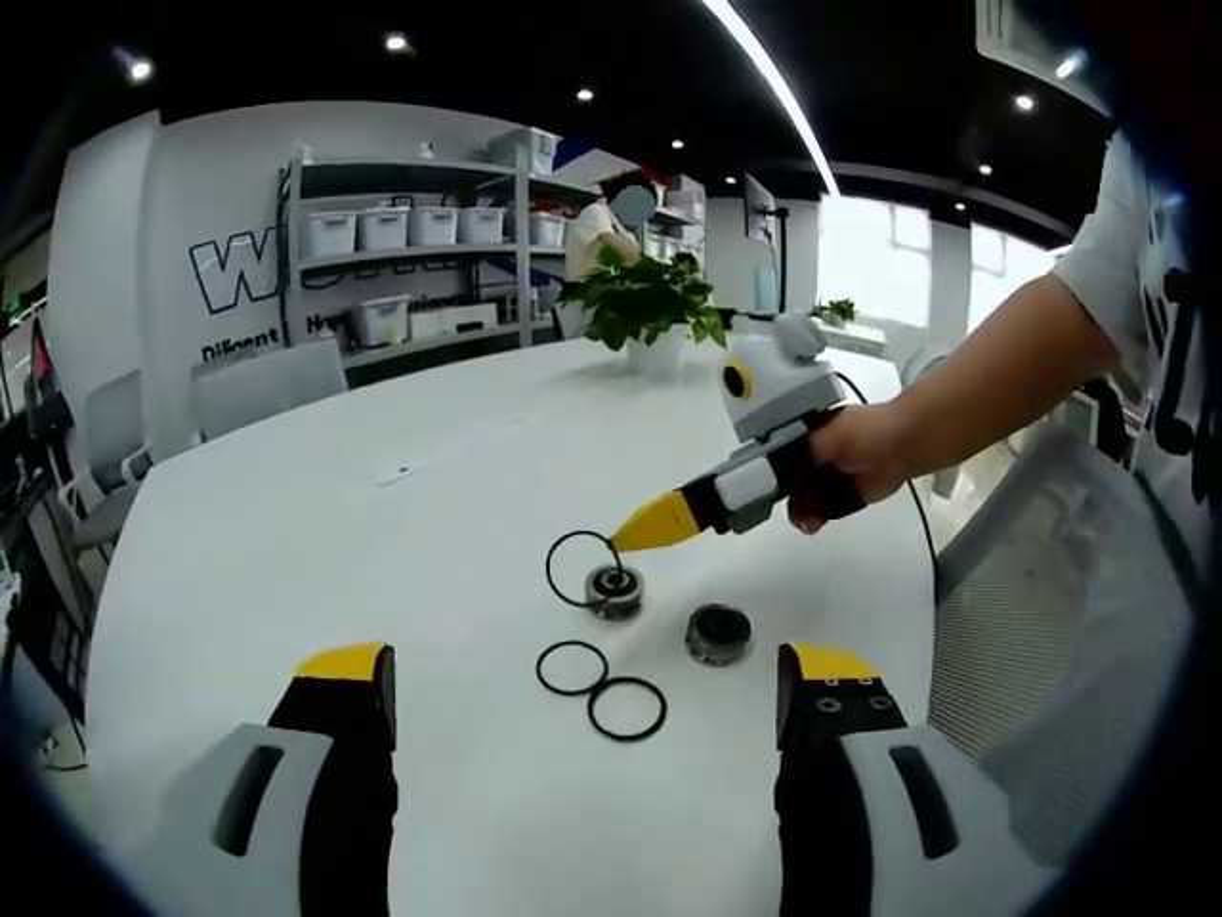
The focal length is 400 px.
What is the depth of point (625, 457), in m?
0.51
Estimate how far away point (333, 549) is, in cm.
32.5
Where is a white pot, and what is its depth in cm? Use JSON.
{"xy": [655, 362], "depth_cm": 91.1}
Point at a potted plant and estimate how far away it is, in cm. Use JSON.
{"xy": [837, 314], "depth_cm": 355.3}
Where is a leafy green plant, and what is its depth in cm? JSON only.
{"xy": [638, 300], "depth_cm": 83.1}
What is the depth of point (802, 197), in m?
4.30
